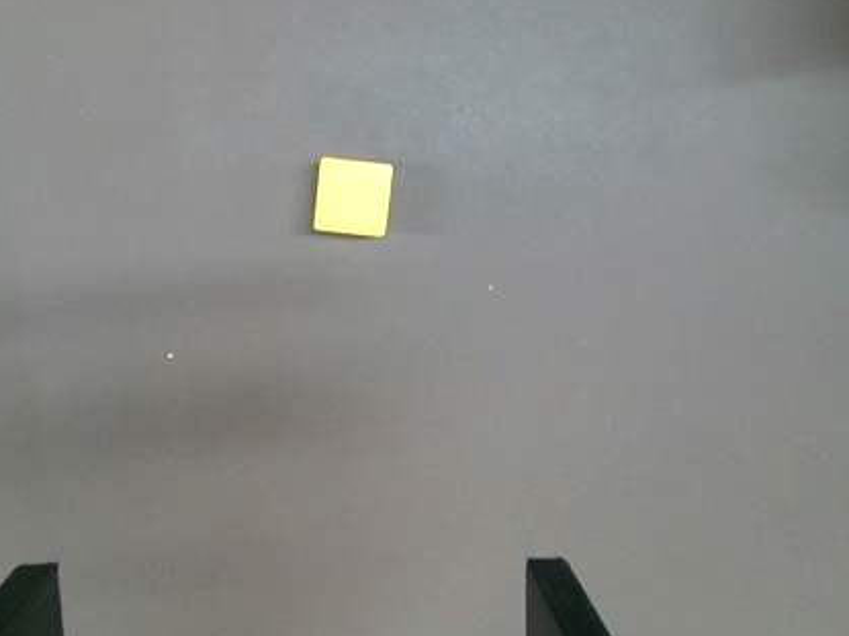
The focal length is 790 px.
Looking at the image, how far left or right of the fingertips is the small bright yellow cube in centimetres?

right: 1.9 cm

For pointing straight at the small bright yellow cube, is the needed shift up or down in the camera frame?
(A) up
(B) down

(A) up

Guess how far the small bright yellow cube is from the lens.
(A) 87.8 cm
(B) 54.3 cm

(B) 54.3 cm

